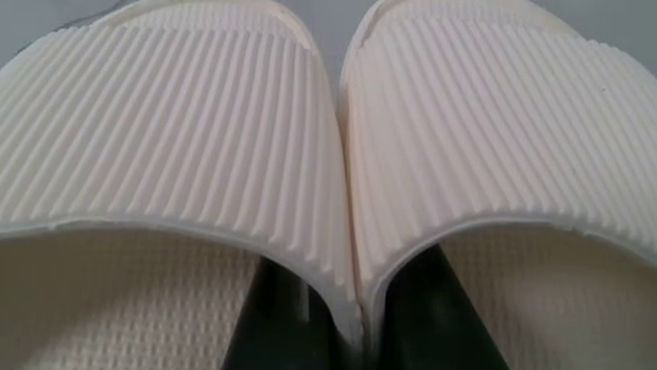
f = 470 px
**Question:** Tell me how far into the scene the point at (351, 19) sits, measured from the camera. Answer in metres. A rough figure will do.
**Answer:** 0.47

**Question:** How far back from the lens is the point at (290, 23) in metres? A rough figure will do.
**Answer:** 0.17

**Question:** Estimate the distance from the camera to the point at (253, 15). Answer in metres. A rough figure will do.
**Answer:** 0.17

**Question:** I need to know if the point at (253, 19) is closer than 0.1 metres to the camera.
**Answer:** no

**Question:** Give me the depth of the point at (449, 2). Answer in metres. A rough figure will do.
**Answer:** 0.17

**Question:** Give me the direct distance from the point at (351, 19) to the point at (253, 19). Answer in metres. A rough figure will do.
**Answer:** 0.32

